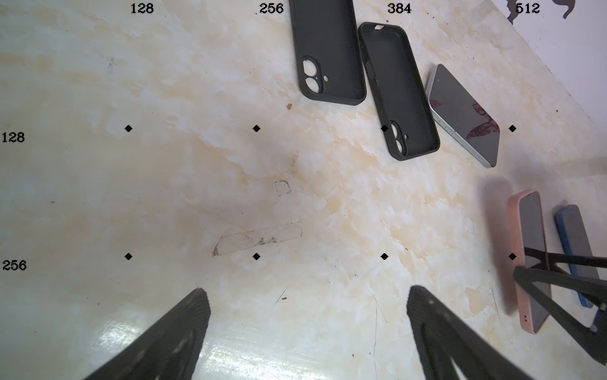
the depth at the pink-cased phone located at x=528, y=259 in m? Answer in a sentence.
The camera sees the pink-cased phone located at x=528, y=259 at a depth of 0.246 m.
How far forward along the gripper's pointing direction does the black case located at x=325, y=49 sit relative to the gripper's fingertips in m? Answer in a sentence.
Moving straight along its axis, the tool tip reaches the level of the black case located at x=325, y=49 after 0.184 m.
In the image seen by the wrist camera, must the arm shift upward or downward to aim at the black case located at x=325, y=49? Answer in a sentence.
To point straight at the black case located at x=325, y=49, the robot's hand shifts in its camera picture up.
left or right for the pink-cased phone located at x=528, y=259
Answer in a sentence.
To reach the pink-cased phone located at x=528, y=259, the hand has to go right.
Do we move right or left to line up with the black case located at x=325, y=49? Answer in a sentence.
Compared with the jaws, the black case located at x=325, y=49 is off to the right.
